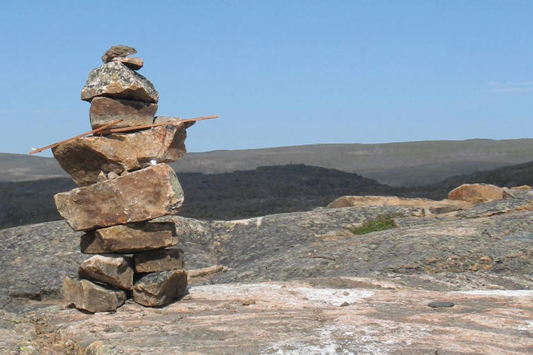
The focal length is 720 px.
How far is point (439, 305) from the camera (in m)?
10.102
